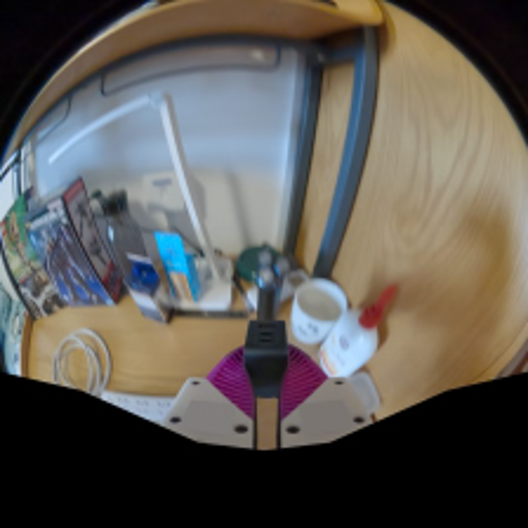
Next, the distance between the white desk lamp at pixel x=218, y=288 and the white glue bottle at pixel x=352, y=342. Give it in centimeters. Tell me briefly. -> My estimate is 29.3 cm.
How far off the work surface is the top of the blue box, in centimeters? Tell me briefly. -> It reaches 18.0 cm.
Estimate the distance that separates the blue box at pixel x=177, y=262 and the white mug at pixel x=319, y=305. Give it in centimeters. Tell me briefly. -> Roughly 26.1 cm.
